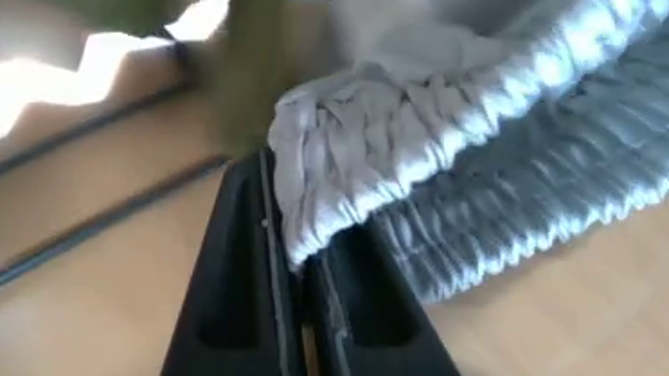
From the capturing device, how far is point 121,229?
82.1cm

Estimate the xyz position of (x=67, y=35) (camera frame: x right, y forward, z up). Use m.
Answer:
(-0.410, 0.844, 0.237)

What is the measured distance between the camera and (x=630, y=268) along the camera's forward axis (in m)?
1.029

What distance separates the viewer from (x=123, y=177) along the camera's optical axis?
33.96 inches

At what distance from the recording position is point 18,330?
71.1cm

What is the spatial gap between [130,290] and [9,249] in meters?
0.181

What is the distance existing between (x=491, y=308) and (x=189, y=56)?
644 millimetres

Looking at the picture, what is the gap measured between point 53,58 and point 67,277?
348 millimetres

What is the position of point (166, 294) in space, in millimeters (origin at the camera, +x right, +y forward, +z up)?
(-238, 796, -149)

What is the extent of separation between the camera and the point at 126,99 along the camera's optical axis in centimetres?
93.2

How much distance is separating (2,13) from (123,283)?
0.411 m

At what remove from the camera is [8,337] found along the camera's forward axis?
0.702 m

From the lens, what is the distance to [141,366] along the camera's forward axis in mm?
736

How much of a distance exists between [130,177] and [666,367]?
0.857 m

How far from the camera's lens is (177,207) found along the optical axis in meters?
0.866

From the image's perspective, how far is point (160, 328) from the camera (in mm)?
772

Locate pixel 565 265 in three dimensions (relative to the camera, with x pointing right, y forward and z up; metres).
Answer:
(0.360, 0.999, -0.123)
